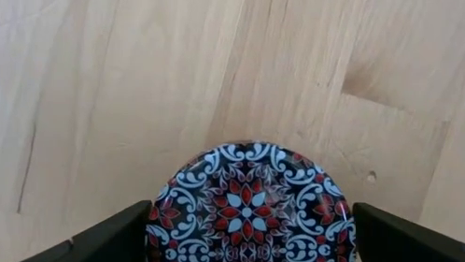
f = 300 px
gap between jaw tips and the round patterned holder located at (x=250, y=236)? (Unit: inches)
1.1 inches
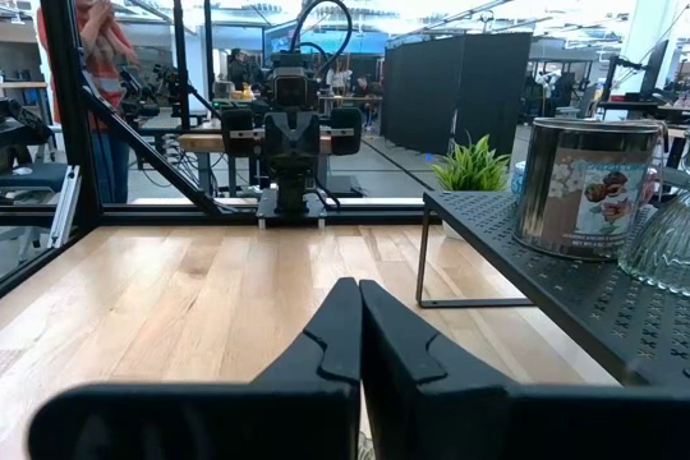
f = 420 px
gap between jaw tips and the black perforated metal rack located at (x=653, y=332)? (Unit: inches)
7.1 inches
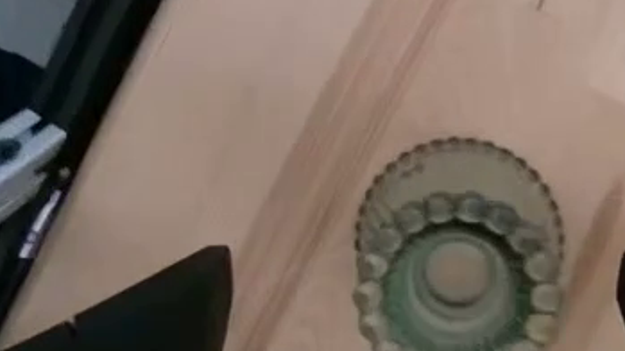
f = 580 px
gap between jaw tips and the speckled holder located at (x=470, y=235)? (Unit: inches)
1.9 inches
